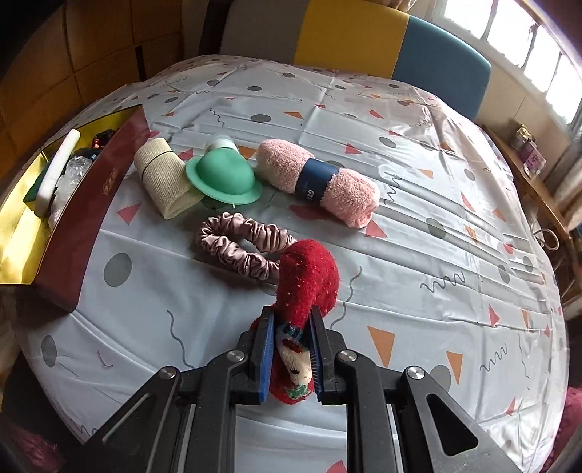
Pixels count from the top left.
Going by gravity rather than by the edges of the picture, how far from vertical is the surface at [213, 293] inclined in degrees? 90°
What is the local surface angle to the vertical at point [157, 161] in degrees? 81°
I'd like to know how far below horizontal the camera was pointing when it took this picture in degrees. 55°
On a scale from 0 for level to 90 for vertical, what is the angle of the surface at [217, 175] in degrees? 22°
